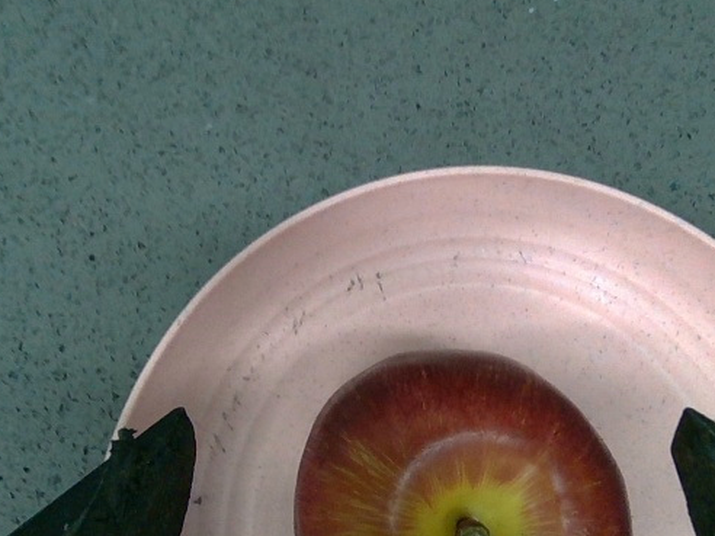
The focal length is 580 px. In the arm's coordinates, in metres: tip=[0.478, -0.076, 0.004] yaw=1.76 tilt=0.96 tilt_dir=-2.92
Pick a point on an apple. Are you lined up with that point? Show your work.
Apple: at (462, 512)
Spot straight below the gripper: (427, 446)
Error right in the image ≈ 0.007 m
Error up in the image ≈ -0.012 m
Image right, in the arm's axes = (cos(yaw), sin(yaw)) = (cos(1.76), sin(1.76)) = (-0.188, 0.982)
Image up, in the arm's axes = (-sin(yaw), cos(yaw)) = (-0.982, -0.188)
Move = error right * image right + error up * image up = 0.007 * (-0.188, 0.982) + (-0.012) * (-0.982, -0.188) = (0.010, 0.009) m
Goal = tip + move = (0.478, -0.076) + (0.010, 0.009) = (0.488, -0.067) m
Distance to move = sqrt(0.010^2 + 0.009^2) = 0.013 m
Lined up (within 0.02 m)? 0.013 < 0.02, so yes
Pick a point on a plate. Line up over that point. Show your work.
Plate: at (491, 272)
Spot straight below the gripper: (427, 446)
Error right in the image ≈ 0.027 m
Error up in the image ≈ 0.072 m
Image right, in the arm's axes = (cos(yaw), sin(yaw)) = (cos(1.76), sin(1.76)) = (-0.188, 0.982)
Image up, in the arm's axes = (-sin(yaw), cos(yaw)) = (-0.982, -0.188)
Move = error right * image right + error up * image up = 0.027 * (-0.188, 0.982) + 0.072 * (-0.982, -0.188) = (-0.076, 0.013) m
Goal = tip + move = (0.478, -0.076) + (-0.076, 0.013) = (0.402, -0.063) m
Distance to move = sqrt((-0.076)^2 + 0.013^2) = 0.077 m
Lined up to begin with (within 0.02 m)? 0.077 >= 0.02, so no
